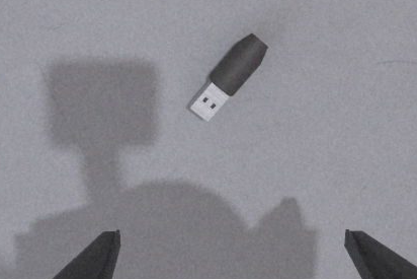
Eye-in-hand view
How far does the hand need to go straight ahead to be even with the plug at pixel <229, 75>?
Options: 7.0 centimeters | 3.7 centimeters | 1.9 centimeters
3.7 centimeters
